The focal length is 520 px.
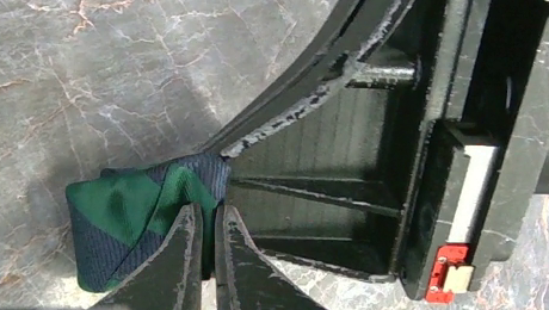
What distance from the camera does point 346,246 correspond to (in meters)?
0.17

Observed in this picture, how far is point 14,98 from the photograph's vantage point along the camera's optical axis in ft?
0.53

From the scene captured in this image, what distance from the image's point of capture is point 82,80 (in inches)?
7.04

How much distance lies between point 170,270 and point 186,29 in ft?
0.45

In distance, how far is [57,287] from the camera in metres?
0.17

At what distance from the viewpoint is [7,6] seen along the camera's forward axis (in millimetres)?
163

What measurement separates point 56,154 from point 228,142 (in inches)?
2.55

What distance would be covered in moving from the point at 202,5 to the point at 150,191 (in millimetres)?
96

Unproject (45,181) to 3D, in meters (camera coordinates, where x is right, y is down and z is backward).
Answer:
(-0.078, 0.009, -0.168)

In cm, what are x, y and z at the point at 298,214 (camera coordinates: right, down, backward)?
(0.7, 1.8, -16.2)

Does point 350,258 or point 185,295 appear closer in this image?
point 185,295

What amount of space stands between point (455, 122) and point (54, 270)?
13.3 cm

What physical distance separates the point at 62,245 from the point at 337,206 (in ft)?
0.30

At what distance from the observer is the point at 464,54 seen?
12.9cm

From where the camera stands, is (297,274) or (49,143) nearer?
(49,143)

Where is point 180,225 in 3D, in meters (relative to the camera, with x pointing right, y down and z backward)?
(-0.023, 0.017, -0.124)

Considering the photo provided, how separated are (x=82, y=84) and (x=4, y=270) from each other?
6.9 cm

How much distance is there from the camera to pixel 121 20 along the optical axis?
191mm

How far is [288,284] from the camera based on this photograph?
91 millimetres

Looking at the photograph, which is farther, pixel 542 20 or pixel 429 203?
pixel 429 203

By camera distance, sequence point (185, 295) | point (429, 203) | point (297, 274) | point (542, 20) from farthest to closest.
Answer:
point (297, 274), point (429, 203), point (542, 20), point (185, 295)

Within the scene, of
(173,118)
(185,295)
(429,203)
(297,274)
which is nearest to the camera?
(185,295)

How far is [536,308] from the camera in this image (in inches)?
15.52
